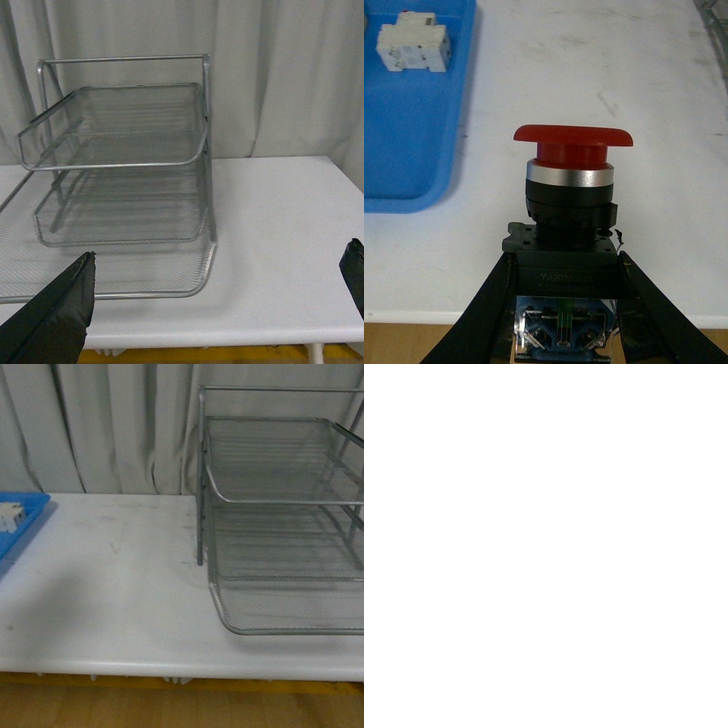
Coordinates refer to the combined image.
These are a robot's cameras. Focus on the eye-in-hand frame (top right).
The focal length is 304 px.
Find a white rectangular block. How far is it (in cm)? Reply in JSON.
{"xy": [412, 47], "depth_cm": 35.1}
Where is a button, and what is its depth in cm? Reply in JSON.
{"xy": [569, 190], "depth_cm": 8.9}
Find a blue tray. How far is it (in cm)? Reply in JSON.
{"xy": [382, 151], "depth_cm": 32.9}
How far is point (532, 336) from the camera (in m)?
0.097
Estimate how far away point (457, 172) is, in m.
0.323
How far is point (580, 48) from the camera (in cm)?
40.8
